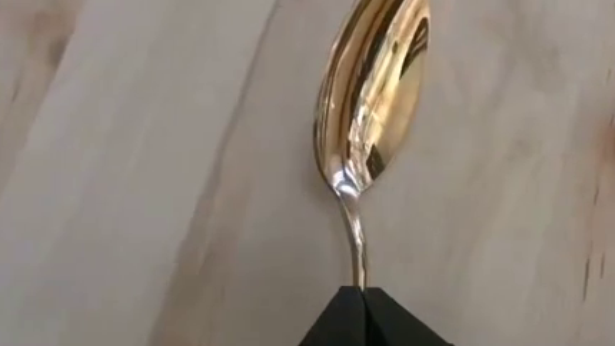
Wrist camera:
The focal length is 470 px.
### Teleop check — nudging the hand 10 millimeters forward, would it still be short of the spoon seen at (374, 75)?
yes

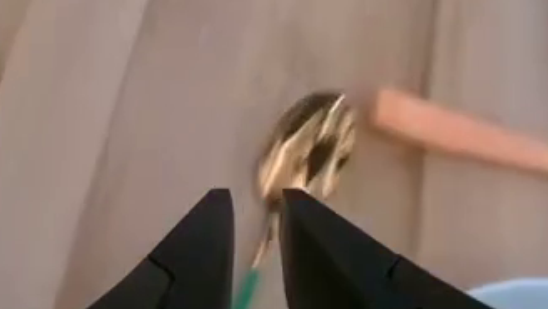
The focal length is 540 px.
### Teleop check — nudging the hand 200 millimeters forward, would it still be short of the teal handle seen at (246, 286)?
no

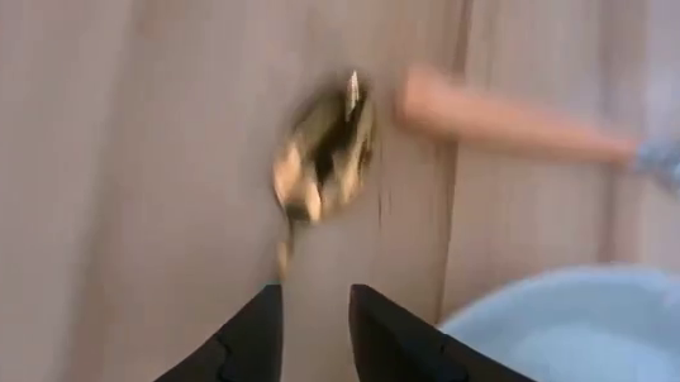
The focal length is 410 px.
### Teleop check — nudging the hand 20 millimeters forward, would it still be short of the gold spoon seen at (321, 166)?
yes

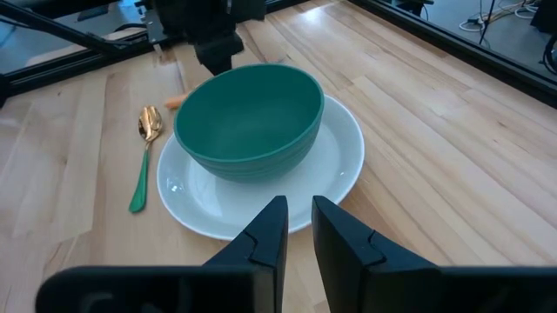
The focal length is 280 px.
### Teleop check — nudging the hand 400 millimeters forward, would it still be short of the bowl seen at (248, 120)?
no

